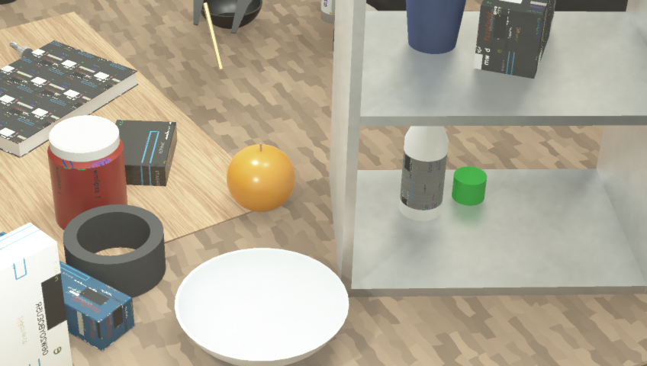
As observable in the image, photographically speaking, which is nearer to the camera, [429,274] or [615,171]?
[429,274]

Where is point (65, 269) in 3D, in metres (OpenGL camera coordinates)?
(-0.261, -0.088, -1.194)

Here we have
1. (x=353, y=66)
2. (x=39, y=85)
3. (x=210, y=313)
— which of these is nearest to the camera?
(x=353, y=66)

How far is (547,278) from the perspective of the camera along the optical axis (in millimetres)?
1250

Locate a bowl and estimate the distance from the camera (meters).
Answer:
[262, 306], 1.210 meters

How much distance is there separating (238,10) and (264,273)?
14.23 inches

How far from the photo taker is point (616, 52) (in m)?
1.227

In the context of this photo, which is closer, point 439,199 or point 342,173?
point 342,173

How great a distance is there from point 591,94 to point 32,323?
0.572 metres

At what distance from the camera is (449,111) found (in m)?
1.120

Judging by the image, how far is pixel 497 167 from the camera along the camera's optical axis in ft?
4.739

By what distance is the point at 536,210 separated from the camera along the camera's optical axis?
1.352 metres

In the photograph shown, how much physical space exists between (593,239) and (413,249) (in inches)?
7.97

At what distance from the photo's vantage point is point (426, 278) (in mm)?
1245

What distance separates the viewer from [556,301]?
1.236 metres

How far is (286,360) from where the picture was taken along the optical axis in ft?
3.593

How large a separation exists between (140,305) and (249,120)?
0.382m

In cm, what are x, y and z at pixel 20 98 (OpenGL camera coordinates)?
(-38.6, 10.7, -150.3)
